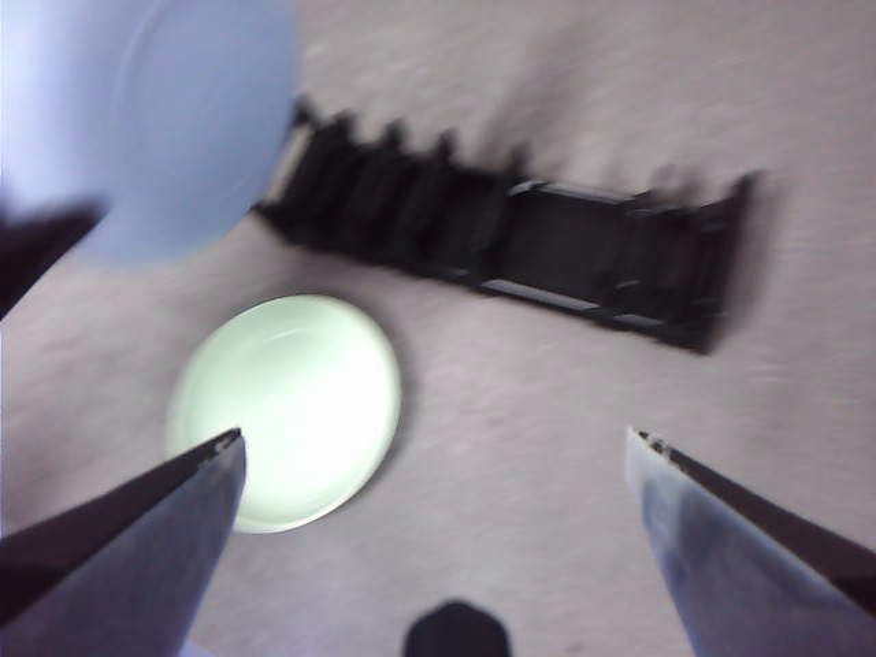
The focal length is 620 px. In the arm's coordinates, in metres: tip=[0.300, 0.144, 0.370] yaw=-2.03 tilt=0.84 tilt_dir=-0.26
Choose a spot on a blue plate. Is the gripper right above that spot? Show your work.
Blue plate: pixel (151, 125)
Spot straight below the gripper: (544, 572)
Offset right in the picture ≈ -0.153 m
Offset up in the picture ≈ 0.172 m
Picture right, in the arm's axes = (cos(yaw), sin(yaw)) = (cos(-2.03), sin(-2.03)) = (-0.443, -0.896)
Picture up, in the arm's axes = (-sin(yaw), cos(yaw)) = (0.896, -0.443)
Move = offset right · picture right + offset up · picture up = -0.153 · (-0.443, -0.896) + 0.172 · (0.896, -0.443) = (0.222, 0.061) m
Target = tip + move = (0.300, 0.144) + (0.222, 0.061) = (0.522, 0.205) m
Distance to move = √(0.222² + 0.061²) = 0.230 m
Lined up (within 0.02 m)? 0.230 ≥ 0.02, so no
